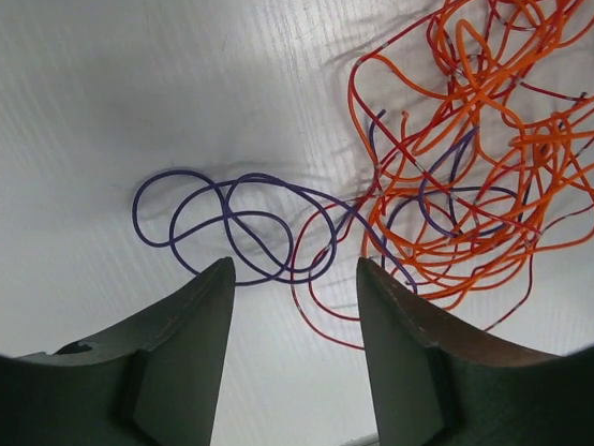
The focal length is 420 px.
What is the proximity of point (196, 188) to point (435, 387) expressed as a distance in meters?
0.137

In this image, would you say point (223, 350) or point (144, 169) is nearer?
point (223, 350)

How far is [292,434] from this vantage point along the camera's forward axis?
10.35 inches

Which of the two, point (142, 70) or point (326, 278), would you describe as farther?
point (326, 278)

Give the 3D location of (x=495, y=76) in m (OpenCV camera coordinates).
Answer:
(0.082, -0.060, 0.173)

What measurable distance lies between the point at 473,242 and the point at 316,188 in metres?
0.089

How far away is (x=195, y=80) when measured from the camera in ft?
0.525

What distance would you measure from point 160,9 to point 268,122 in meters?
0.057

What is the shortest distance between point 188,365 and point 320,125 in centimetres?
11.7

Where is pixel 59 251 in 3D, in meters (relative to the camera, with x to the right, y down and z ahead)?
(-0.104, 0.012, 0.179)

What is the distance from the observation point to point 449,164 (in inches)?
7.73

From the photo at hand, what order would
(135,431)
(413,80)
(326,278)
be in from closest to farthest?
(135,431), (413,80), (326,278)

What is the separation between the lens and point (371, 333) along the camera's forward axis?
0.120m

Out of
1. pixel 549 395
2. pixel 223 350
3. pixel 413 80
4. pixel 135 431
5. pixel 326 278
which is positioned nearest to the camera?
pixel 549 395

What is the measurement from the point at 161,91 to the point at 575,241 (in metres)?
0.228

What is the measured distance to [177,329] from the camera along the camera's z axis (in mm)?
84

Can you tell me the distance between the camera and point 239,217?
0.619ft

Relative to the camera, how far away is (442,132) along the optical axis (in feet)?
0.618

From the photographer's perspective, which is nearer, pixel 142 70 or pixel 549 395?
pixel 549 395

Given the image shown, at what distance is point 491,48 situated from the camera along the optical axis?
0.176 m

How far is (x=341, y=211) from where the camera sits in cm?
19.8

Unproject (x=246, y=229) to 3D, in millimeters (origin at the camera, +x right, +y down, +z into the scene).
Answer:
(-25, 4, 192)

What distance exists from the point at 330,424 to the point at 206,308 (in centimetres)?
19.6
